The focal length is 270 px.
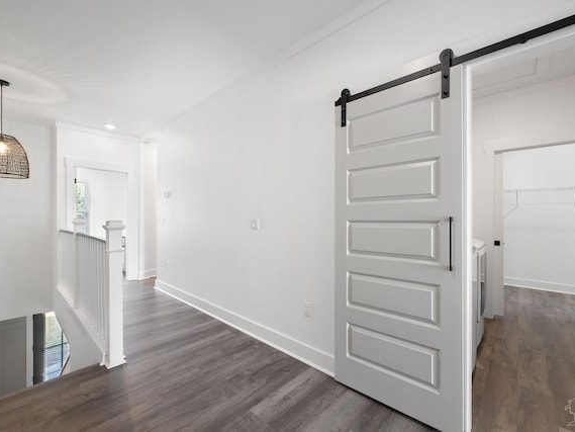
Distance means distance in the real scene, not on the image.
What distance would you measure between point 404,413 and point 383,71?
224 centimetres

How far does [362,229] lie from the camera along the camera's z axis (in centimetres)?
187

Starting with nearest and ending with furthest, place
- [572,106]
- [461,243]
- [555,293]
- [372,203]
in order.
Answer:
[461,243]
[372,203]
[572,106]
[555,293]

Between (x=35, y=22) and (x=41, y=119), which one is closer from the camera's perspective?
(x=35, y=22)

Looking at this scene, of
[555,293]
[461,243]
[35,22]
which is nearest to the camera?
[461,243]

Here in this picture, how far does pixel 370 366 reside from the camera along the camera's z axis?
182cm

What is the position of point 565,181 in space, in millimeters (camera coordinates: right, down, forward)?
(4552, -563, 4206)

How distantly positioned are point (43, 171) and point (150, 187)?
1.56m

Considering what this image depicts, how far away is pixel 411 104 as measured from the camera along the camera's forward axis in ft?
5.33

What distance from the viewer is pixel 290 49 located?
244 cm

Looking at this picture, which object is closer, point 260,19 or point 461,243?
point 461,243

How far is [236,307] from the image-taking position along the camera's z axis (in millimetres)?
3078

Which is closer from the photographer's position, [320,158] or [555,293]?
[320,158]

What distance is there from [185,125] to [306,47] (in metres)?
2.40

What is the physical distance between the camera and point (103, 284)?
8.29 ft

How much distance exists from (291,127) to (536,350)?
305 cm

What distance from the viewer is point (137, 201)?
5289 mm

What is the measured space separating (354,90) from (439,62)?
584 mm

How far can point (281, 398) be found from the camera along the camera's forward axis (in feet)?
6.09

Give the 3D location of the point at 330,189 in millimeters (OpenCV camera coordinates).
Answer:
(356, -212, 2153)

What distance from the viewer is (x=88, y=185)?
651 cm

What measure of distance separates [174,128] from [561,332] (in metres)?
5.59

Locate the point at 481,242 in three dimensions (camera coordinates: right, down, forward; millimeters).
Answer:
(1929, 260, 2585)
